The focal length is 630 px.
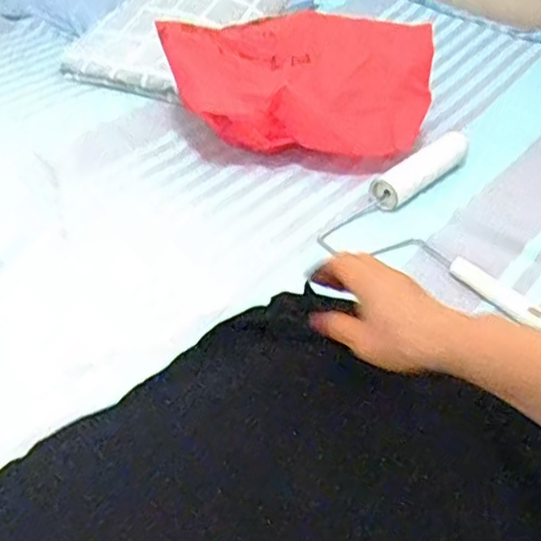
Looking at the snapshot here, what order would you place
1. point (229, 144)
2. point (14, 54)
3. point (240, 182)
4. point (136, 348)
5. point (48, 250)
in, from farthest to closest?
point (14, 54), point (229, 144), point (240, 182), point (48, 250), point (136, 348)

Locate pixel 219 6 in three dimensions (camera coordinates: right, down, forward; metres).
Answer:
(-0.086, -0.447, 1.080)

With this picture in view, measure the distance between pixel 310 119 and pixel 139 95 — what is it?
325 millimetres

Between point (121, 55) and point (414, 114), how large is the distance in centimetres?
49.4

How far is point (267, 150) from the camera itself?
0.832 metres

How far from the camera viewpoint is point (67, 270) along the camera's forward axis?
702mm

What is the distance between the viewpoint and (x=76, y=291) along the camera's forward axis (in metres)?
0.685

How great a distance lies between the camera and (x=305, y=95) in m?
0.799

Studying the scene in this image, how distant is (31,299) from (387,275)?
380 mm

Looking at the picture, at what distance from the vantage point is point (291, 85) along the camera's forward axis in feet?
2.601

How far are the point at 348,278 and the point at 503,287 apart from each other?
0.719 ft

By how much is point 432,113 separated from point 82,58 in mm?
806

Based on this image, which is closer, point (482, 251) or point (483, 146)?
point (482, 251)

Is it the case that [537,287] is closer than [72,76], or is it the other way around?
[537,287]

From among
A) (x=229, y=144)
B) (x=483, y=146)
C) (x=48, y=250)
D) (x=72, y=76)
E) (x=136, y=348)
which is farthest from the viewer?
(x=483, y=146)

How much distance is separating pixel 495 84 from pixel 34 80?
35.06 inches

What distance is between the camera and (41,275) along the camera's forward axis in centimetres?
68.2

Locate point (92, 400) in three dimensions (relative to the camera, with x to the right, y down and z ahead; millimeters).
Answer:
(-164, 120, 586)

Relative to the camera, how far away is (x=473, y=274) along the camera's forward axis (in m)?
0.657

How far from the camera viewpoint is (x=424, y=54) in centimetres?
84.2

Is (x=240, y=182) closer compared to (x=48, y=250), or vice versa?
(x=48, y=250)

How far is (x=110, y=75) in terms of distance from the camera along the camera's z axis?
102.4cm

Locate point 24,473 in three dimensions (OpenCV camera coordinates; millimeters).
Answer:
(-193, 160, 501)
